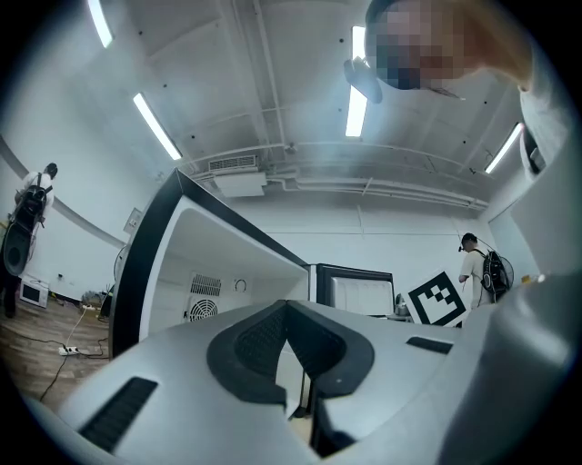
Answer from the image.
hey which is further back, pixel <356, 229> or pixel <297, 204>
Format: JSON

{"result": "pixel <297, 204>"}

Pixel <406, 243> or pixel <382, 292>: which one is nearer the camera? Format: JSON

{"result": "pixel <382, 292>"}

For this image, determine the depth of pixel <296, 232>. Use feet. Format: JSON

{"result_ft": 8.1}

what is distance of pixel <346, 240> to the camera
Use feet. Format: JSON

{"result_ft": 7.5}

I want to know how far pixel <391, 207> is from the camera. Use feet. Format: JSON

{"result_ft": 8.1}

